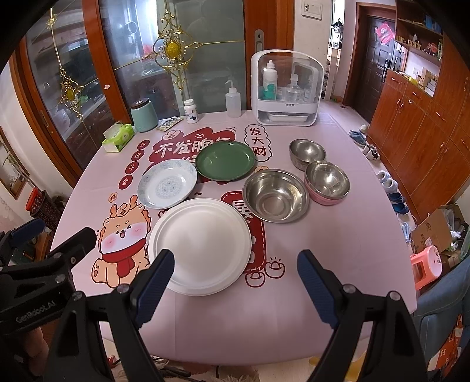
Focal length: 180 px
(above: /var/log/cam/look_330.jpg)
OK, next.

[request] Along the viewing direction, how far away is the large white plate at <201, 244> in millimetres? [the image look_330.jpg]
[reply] 384 mm
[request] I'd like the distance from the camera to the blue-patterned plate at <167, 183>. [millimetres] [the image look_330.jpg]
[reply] 490 mm
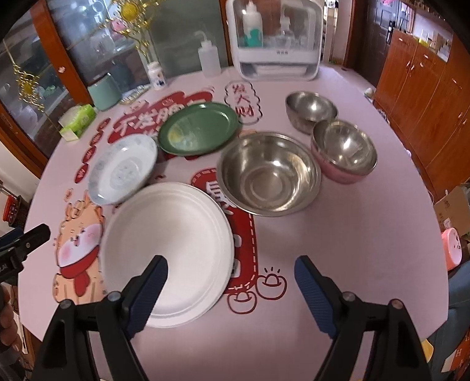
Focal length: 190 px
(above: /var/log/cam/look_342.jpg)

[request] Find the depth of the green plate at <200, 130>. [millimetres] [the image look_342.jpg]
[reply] 392 mm
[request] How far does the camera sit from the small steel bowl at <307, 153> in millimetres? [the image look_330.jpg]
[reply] 493 mm
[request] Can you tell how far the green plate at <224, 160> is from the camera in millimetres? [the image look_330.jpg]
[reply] 534 mm
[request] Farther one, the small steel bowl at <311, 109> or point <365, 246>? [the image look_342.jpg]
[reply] the small steel bowl at <311, 109>
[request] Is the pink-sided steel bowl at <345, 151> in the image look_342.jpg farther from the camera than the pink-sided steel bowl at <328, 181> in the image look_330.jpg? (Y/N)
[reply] N
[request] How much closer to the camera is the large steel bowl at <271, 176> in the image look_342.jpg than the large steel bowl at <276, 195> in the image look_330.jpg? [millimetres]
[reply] 133 mm
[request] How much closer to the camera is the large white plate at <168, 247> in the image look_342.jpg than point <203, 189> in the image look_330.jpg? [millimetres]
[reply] 209 mm
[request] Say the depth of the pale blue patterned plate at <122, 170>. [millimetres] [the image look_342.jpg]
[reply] 355 mm
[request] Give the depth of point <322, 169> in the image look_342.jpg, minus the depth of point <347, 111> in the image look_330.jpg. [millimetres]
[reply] -2079 mm
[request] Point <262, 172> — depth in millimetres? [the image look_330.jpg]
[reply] 435 mm
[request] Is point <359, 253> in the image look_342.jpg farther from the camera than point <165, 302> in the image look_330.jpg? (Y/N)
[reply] N
